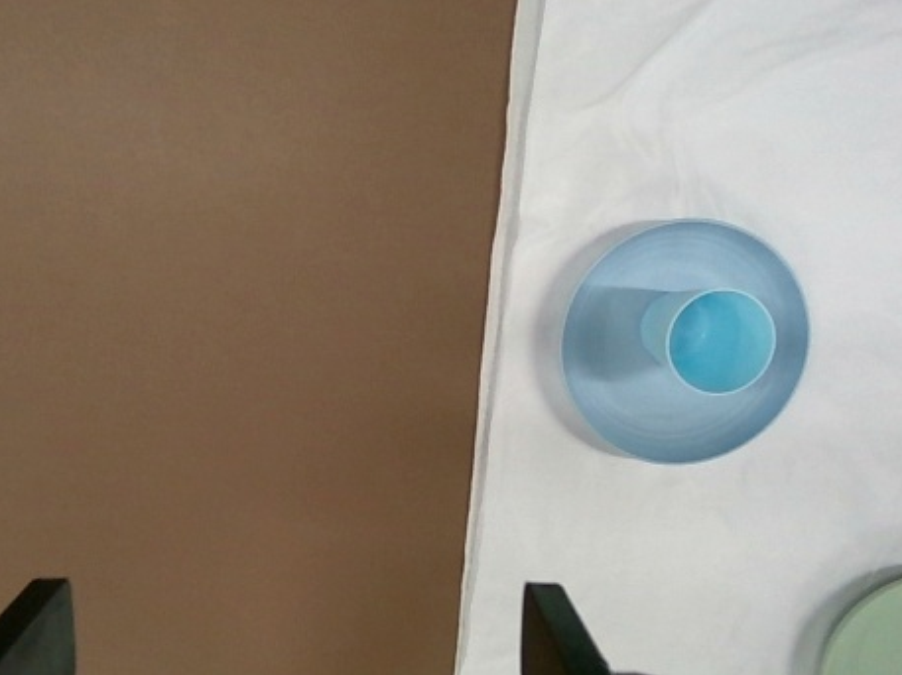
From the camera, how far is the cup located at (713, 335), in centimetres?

About 58.6 centimetres from the camera.

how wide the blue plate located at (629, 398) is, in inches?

Around 7.7 inches across.

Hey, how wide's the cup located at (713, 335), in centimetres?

Approximately 9.3 centimetres.

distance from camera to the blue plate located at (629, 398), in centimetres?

Somewhere near 62.5 centimetres.

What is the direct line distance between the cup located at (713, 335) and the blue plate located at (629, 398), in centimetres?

I'd say 8.3 centimetres.

